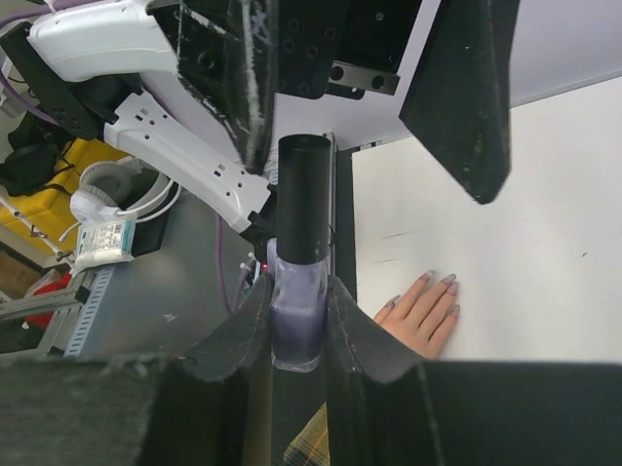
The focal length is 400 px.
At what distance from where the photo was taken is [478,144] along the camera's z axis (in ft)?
0.404

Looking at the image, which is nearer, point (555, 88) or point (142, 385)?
point (142, 385)

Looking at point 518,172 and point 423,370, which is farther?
point 518,172

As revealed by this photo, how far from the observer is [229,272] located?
65.9cm

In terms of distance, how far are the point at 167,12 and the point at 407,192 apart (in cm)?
44.6

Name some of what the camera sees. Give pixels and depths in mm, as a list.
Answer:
- nails [453, 287]: 485 mm

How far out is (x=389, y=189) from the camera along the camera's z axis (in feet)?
2.100

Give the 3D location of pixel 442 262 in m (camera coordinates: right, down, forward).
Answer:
(0.172, 0.038, 0.523)

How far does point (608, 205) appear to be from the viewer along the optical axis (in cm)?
48.4

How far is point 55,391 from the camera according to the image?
0.104 feet

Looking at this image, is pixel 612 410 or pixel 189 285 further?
pixel 189 285

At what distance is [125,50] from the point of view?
0.333m

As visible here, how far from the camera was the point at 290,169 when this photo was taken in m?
0.103

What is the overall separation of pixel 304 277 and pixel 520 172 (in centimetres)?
54.6

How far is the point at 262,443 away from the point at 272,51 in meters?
0.085

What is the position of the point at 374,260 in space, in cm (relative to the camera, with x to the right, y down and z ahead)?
(8.9, 3.9, 56.8)

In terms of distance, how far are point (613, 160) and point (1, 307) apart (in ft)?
3.673

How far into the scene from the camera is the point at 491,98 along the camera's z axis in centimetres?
12.0
